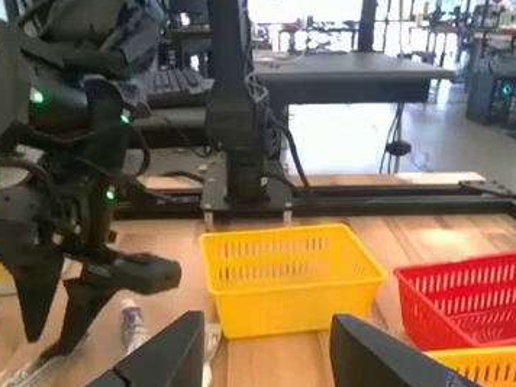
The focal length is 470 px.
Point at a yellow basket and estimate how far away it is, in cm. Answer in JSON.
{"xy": [276, 299], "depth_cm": 39.8}
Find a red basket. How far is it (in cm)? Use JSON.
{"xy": [502, 299], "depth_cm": 43.4}
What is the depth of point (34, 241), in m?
0.305
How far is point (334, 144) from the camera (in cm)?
344.2
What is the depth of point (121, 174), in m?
0.359
